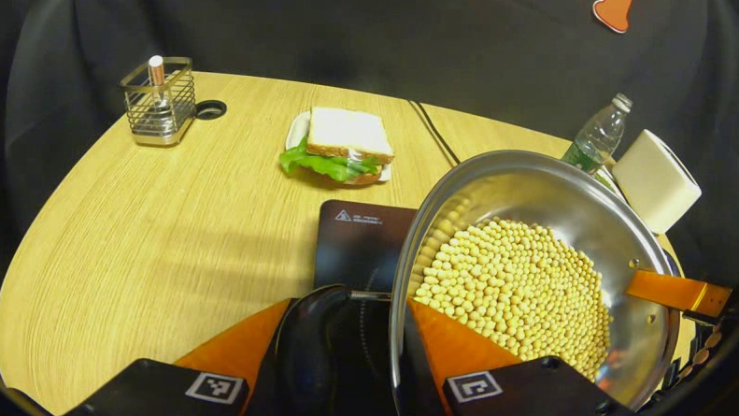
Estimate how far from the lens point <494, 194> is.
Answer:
about 21.6 cm
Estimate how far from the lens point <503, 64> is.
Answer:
about 50.3 cm
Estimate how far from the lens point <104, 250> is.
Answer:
about 20.9 cm
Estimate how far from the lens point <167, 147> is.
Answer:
about 33.3 cm
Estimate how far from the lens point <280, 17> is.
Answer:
about 43.5 cm
